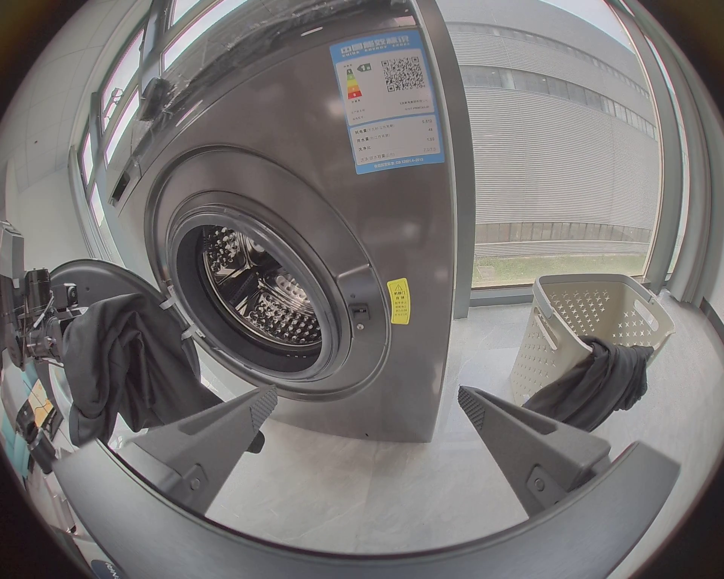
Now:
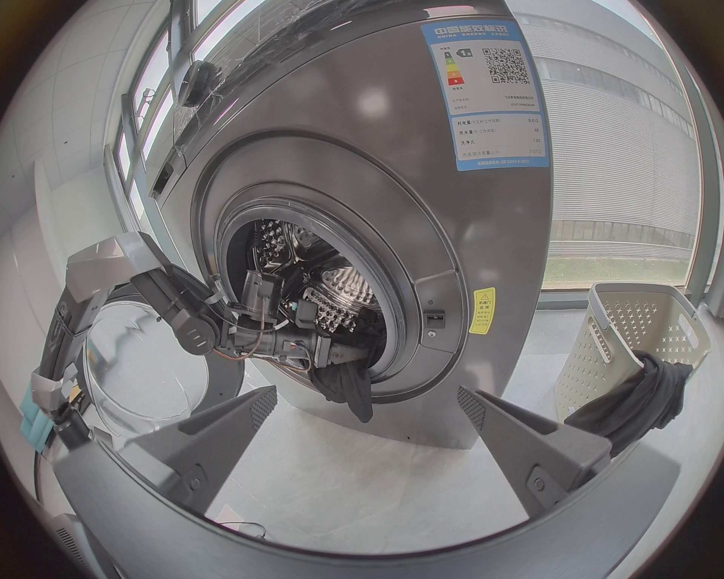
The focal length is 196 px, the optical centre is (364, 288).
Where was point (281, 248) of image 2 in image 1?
[235, 254]
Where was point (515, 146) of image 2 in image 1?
[410, 146]
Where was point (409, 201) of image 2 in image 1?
[320, 204]
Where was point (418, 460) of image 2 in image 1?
[380, 456]
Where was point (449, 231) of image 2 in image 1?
[357, 229]
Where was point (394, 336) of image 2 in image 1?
[328, 331]
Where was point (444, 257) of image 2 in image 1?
[356, 253]
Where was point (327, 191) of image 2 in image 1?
[256, 199]
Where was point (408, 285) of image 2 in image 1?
[332, 281]
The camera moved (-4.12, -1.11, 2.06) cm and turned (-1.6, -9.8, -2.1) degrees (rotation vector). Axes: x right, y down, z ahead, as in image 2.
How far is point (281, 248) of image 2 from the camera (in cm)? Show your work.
Same point in image 1: (235, 254)
Lens distortion: too large to triangulate
Depth by eye ≈ 57.7 cm
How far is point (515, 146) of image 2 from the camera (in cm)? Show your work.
Same point in image 1: (410, 146)
Lens distortion: too large to triangulate
Depth by eye ≈ 8.8 cm
